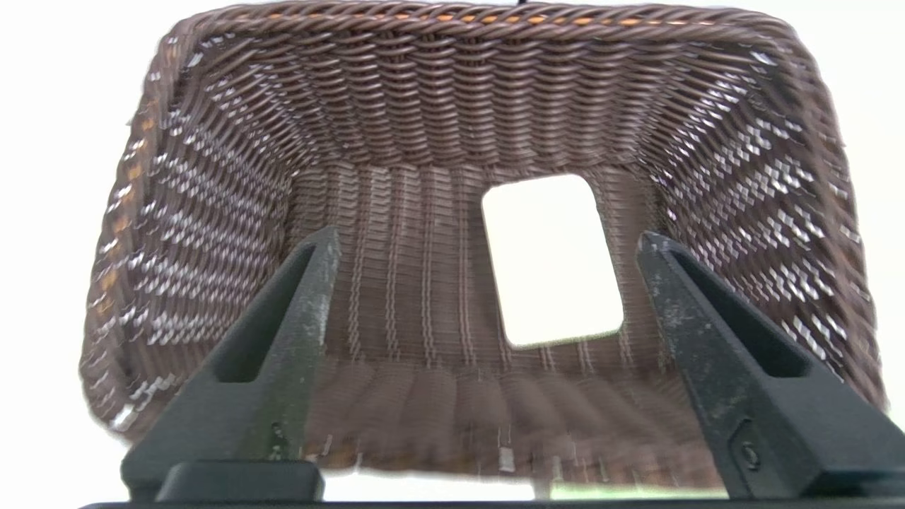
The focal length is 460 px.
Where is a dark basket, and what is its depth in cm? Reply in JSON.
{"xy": [343, 114], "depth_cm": 26.6}
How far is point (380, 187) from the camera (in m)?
0.293
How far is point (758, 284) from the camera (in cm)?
20.5
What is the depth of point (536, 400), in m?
0.217
